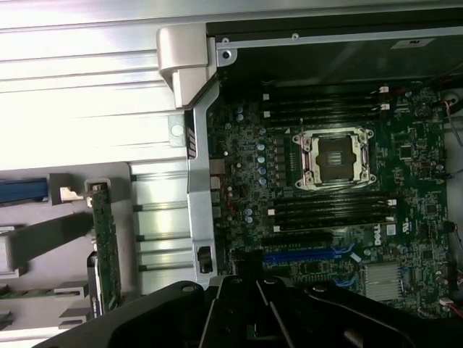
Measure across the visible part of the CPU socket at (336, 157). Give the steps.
Physical size ~ 8.4 cm
Edge pixels: (301, 160), (368, 156)
Size in the image = sqrt((368 - 301)**2 + (160 - 156)**2) = 67 px
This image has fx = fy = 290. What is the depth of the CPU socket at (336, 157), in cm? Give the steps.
Depth = focal length * physical size / size in the image = 290 * 8.4 / 67 = 36.4 cm
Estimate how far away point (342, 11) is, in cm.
35.3
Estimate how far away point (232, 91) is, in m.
0.343
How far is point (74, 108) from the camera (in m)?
0.364
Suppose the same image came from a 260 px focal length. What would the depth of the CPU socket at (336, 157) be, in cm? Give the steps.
Depth = focal length * physical size / size in the image = 260 * 8.4 / 67 = 32.6 cm
